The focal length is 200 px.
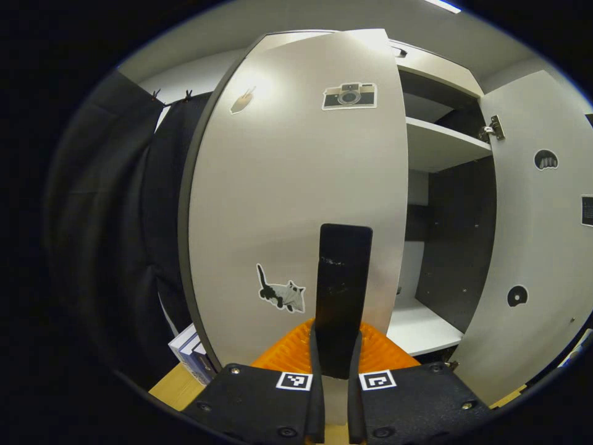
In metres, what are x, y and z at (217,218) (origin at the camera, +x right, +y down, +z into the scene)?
(-0.071, -0.004, 0.166)

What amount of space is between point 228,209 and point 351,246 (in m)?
0.112

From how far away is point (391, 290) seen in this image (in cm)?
13.8

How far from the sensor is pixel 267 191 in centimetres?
16.0

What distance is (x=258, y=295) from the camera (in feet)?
0.528

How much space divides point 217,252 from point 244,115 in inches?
5.69

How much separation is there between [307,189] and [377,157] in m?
0.064

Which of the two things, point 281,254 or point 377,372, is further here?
point 281,254

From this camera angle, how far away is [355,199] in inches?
5.78

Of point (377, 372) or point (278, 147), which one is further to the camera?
point (278, 147)

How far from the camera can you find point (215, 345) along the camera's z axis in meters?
0.165

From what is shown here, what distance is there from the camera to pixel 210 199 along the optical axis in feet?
0.546

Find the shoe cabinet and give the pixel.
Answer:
(443,145)

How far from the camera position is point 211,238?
0.164 metres

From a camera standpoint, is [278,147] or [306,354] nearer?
[306,354]

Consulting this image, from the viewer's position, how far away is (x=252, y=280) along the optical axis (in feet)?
0.526

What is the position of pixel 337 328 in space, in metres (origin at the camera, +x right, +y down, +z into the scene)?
(0.022, 0.074, 0.103)

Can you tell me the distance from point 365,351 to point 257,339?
123 millimetres
